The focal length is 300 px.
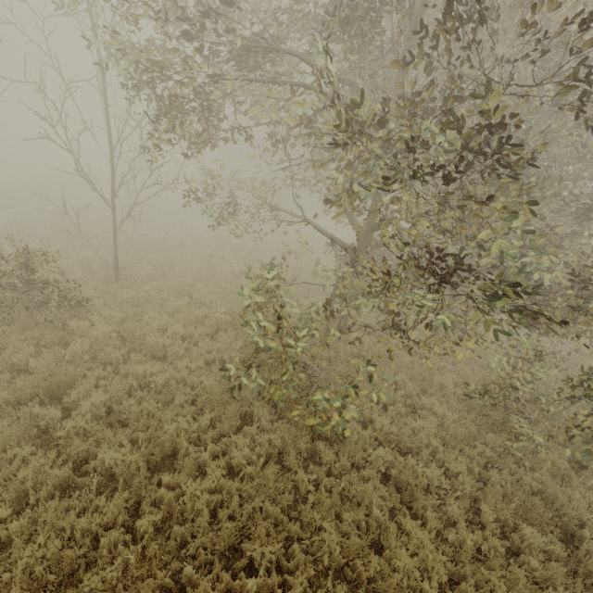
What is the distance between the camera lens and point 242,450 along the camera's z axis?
5691 mm

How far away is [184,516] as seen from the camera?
4.70m

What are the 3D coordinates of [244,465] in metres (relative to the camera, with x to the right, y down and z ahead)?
(-1.01, 3.26, 5.72)

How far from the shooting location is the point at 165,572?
13.2 ft

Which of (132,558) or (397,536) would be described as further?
(397,536)

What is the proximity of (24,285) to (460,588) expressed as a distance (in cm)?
1197

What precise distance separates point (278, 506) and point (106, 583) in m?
2.48

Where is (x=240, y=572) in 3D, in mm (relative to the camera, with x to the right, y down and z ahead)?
(-817, 4017, 4320)

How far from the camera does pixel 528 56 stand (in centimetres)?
297

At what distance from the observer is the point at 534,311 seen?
4.25m

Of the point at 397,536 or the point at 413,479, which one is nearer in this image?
the point at 397,536

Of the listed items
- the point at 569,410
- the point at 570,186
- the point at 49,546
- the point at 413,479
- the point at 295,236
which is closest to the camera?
the point at 49,546

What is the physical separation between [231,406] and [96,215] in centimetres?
1735

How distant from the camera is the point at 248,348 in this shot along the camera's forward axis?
8.71 m

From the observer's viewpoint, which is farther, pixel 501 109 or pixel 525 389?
pixel 525 389

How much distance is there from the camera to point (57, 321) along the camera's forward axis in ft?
27.6

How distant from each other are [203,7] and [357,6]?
3.37 m

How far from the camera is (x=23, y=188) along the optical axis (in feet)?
71.8

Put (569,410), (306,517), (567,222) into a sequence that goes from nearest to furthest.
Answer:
1. (306,517)
2. (567,222)
3. (569,410)

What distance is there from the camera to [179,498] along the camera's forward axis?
5.03 meters

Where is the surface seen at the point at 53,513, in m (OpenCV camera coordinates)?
(-3.35, 2.99, 4.08)

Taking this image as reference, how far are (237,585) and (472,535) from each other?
3730 mm

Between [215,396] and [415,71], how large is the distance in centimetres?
1022
